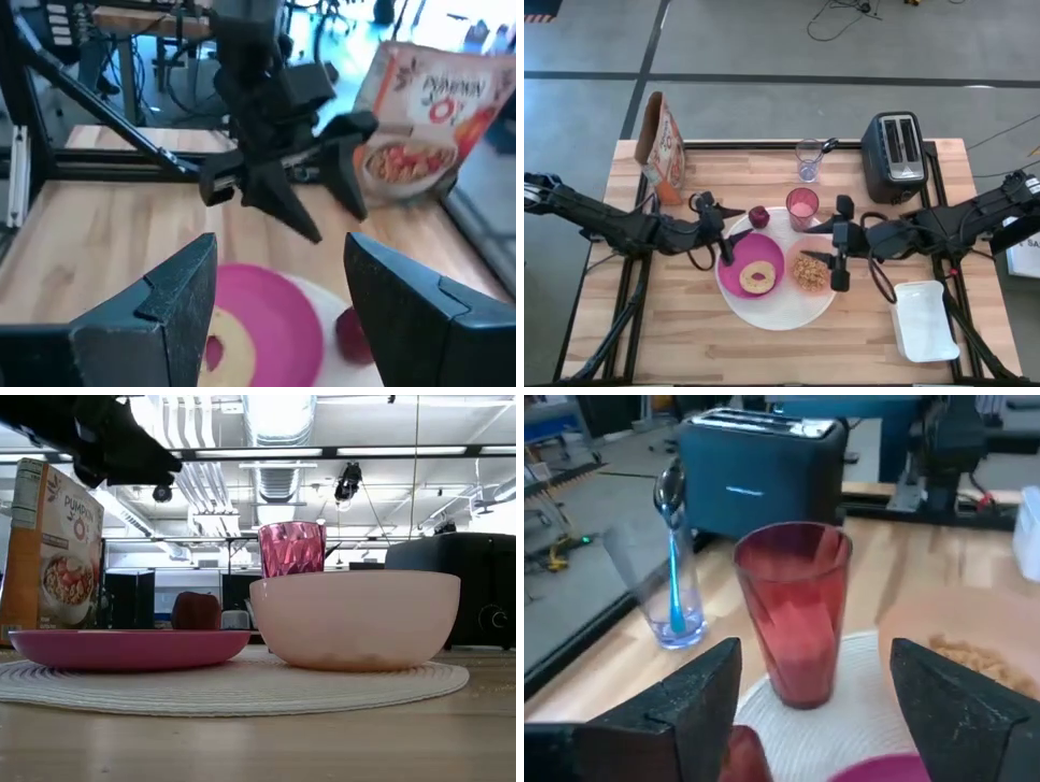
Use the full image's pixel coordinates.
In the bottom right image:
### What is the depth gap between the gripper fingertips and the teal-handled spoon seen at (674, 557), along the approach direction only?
24.8 centimeters

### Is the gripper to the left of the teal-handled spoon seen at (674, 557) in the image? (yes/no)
No

